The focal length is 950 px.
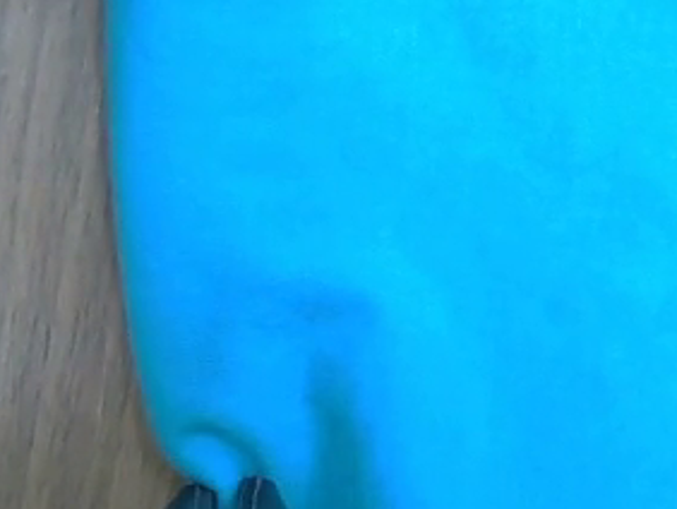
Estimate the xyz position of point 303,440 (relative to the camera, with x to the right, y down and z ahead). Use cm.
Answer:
(-0.5, 2.9, 14.6)

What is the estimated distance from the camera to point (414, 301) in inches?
5.81

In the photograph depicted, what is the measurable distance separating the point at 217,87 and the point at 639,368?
7.9 cm

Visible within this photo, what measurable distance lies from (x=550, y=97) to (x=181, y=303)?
64 mm

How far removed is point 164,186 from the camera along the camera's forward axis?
0.14 metres

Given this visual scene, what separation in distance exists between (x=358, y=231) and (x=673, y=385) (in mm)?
57

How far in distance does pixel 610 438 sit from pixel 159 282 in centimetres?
7.6

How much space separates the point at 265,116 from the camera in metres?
0.14

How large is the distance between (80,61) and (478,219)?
6.4cm

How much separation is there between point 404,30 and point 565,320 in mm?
51

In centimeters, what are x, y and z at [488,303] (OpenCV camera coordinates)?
(2.3, 0.8, 15.0)

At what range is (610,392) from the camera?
0.506 ft

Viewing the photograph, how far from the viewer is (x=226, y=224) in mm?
142

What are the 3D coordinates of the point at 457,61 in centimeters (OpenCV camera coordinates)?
(1.7, -2.8, 14.7)

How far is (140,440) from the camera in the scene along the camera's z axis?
14.5 cm

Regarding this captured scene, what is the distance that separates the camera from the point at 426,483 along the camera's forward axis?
0.488 feet

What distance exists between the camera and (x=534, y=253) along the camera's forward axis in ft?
0.49

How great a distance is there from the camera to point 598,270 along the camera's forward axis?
15.3 centimetres
